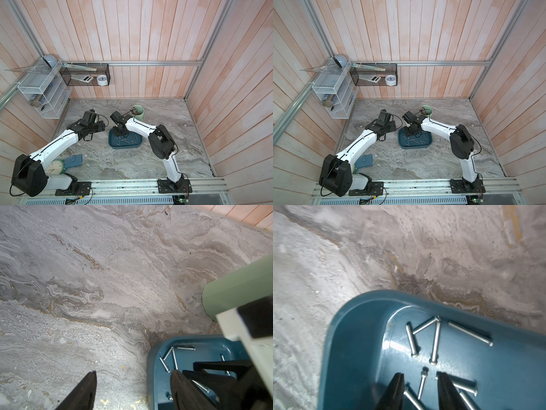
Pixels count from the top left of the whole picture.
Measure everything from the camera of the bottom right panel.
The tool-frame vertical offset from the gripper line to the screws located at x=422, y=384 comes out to 5.6 centimetres down.
